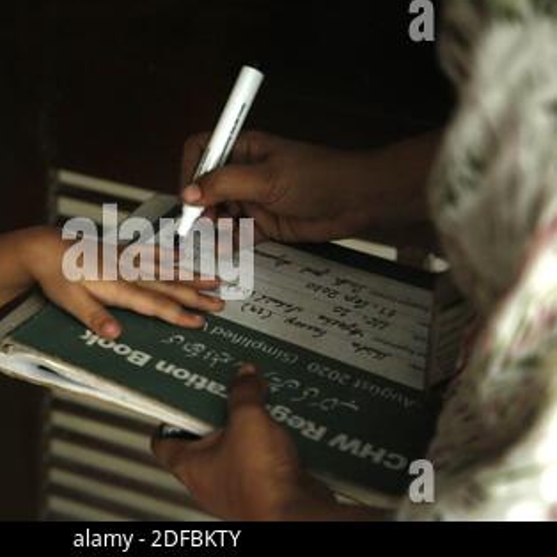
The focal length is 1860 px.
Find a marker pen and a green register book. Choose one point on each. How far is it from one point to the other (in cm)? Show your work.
Marker pen: pixel (224, 137), depth ≈ 142.9 cm
Green register book: pixel (297, 343), depth ≈ 133.4 cm
Gap across the image ≈ 16.2 cm
Depth gap = 142.9 - 133.4 = 9.5 cm
Total distance = sqrt(gap across the image^2 + depth gap^2) = sqrt(16.2^2 + 9.5^2) = 18.8 cm
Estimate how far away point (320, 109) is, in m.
1.74
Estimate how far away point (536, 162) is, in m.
0.97
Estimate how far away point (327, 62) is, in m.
1.70
